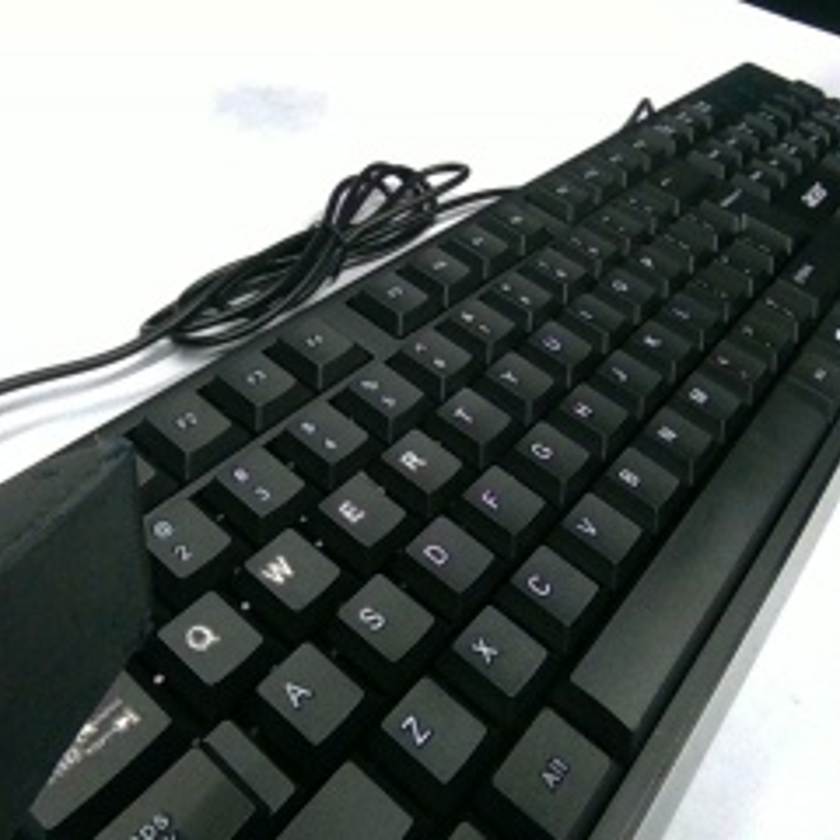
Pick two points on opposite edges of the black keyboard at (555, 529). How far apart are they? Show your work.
Physical size ≈ 12.9 cm
Opposite edges: (232, 351), (744, 633)
Apparent size = sqrt((744 - 232)^2 + (633 - 351)^2) = 585 px
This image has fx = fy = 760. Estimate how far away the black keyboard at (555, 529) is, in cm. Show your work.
Depth = focal length * physical size / apparent size = 760 * 12.9 / 585 = 16.8 cm
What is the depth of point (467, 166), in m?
0.272
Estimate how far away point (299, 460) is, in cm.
16.2
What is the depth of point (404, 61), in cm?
36.4
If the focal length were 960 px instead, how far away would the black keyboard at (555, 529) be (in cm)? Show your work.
Depth = focal length * physical size / apparent size = 960 * 12.9 / 585 = 21.2 cm
